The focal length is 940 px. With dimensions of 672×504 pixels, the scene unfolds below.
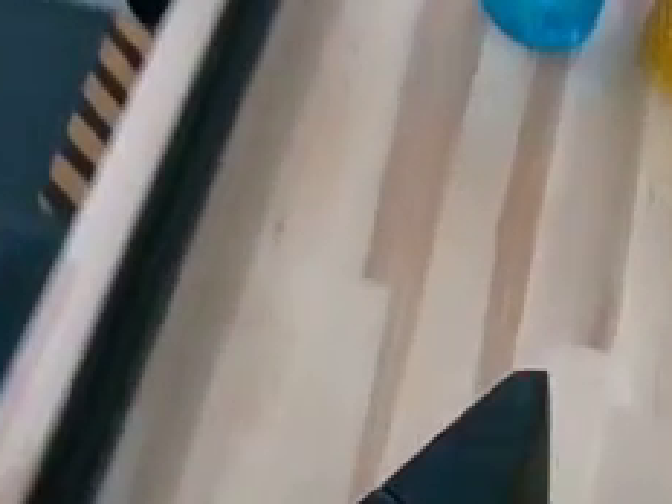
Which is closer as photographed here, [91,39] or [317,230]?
[317,230]

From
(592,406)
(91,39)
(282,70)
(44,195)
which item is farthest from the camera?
(91,39)

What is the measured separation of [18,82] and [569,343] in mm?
1153

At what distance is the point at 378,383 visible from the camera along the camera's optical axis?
1.281ft

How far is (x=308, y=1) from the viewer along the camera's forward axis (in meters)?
0.465

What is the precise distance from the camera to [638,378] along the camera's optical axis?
15.55 inches

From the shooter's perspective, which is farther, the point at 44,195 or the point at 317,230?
the point at 44,195

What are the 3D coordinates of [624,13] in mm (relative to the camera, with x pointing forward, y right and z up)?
(476, 151, 127)

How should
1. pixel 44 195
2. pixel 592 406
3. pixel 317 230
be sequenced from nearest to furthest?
pixel 592 406 → pixel 317 230 → pixel 44 195

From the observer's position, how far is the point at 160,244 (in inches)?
15.92

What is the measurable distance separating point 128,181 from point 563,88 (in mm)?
204

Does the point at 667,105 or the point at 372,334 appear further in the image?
the point at 667,105

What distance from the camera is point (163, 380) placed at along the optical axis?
38.8 cm

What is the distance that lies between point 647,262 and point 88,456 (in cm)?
24.5

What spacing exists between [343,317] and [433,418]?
5.7 centimetres

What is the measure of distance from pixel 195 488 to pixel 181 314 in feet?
0.228

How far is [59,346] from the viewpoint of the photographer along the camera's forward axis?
38.3 cm

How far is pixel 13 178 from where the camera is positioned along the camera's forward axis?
4.378 feet

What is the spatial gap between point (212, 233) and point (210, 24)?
99mm

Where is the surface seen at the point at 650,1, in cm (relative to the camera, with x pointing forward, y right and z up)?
(48.1, 16.7, 13.5)

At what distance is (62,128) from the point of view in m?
1.368

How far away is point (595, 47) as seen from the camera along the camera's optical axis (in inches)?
18.35

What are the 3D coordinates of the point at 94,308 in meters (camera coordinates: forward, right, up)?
(0.388, -0.088, -0.021)
